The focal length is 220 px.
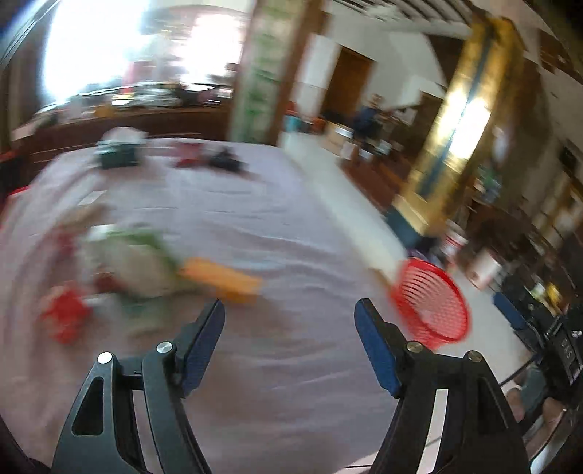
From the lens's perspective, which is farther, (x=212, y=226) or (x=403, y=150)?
(x=403, y=150)

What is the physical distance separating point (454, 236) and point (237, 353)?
7.802 ft

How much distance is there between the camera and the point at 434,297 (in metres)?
0.437

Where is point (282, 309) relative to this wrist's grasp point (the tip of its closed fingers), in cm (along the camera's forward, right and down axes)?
(17.2, -1.1, 5.8)

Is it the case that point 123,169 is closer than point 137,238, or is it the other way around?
point 137,238

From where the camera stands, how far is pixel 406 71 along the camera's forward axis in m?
3.743

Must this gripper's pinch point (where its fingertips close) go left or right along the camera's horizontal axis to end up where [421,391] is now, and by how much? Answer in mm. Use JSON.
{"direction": "right", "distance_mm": 41}

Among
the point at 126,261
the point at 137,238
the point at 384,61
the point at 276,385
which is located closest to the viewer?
the point at 126,261

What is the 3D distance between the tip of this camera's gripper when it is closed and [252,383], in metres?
0.156

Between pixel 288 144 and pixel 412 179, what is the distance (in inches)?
81.61

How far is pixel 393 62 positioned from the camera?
355.0cm

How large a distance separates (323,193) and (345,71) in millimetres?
3489

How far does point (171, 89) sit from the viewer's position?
697mm

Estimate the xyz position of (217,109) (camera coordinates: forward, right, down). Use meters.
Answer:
(0.782, -0.304, -0.555)

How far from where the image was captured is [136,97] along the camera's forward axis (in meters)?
0.648

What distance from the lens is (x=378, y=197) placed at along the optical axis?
2.449 metres

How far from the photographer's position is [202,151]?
0.609 m

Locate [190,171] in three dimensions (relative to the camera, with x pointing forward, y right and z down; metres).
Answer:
(0.515, -0.256, -0.180)

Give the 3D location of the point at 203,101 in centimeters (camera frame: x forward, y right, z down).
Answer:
(77.0, -37.3, -60.4)

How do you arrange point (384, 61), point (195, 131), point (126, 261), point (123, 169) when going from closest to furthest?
point (126, 261), point (123, 169), point (195, 131), point (384, 61)

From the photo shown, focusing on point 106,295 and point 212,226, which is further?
point 212,226

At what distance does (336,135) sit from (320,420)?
373.0 cm

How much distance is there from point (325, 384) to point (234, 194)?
41.2 cm

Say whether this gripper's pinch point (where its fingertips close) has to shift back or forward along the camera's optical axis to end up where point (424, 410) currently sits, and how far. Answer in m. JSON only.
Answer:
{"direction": "back", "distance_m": 0.089}

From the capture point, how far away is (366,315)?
0.311 ft

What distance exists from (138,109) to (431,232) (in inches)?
93.54

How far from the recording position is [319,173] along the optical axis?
8.872ft
